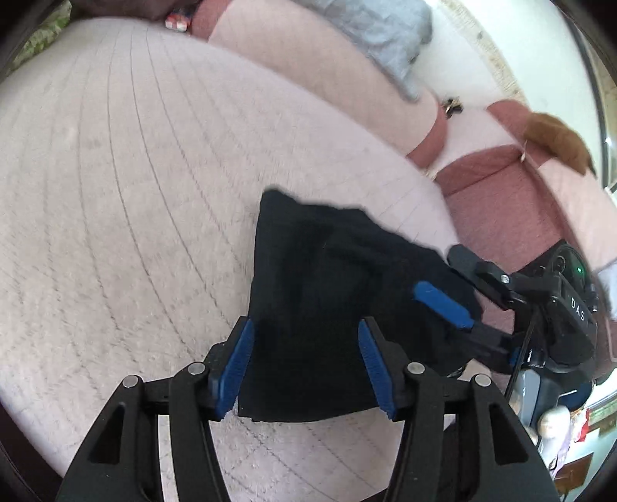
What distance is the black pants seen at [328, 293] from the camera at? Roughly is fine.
around 18 cm
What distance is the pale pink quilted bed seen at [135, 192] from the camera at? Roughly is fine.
around 14 cm
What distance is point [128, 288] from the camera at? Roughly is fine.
around 12 cm
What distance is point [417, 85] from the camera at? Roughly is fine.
around 46 cm
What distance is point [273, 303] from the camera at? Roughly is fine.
around 16 cm
